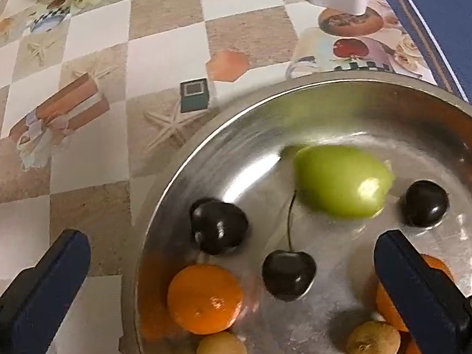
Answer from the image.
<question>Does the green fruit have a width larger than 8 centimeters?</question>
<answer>no</answer>
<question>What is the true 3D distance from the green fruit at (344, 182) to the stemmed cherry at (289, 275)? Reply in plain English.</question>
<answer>Around 5.2 centimeters, point to point.</answer>
